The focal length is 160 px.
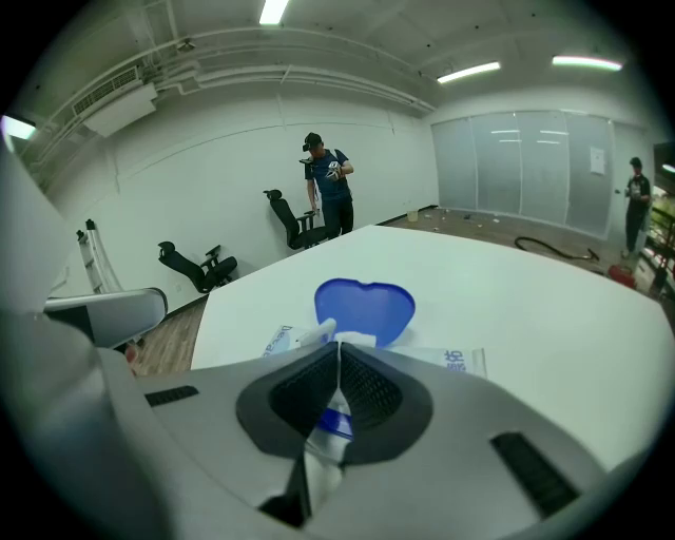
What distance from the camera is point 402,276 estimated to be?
24.8 cm

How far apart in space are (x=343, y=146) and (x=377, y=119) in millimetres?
1078

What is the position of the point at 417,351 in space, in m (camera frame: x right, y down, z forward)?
(0.066, 0.072, 0.118)

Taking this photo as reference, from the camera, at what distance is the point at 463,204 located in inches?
122.86

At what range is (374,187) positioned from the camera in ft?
9.02

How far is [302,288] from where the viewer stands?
28.4cm

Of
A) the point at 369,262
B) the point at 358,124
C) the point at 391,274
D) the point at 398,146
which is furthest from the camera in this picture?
the point at 398,146

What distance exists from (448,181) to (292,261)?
4.46m

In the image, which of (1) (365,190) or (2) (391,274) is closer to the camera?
(2) (391,274)

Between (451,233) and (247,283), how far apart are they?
2.65 m

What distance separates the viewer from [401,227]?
274.7 cm

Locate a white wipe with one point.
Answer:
[355,340]

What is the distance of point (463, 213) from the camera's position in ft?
9.61

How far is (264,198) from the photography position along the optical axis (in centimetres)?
196.9

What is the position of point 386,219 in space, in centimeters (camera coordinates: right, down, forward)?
(96.8, -94.1, 308.0)

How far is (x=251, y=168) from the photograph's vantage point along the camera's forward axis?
177.2 centimetres

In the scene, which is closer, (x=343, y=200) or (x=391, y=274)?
(x=391, y=274)

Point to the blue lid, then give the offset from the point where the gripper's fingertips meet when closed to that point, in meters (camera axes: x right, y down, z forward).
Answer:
(364, 308), offset (0.033, -0.010, 0.050)

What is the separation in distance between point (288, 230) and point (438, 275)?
6.311 feet
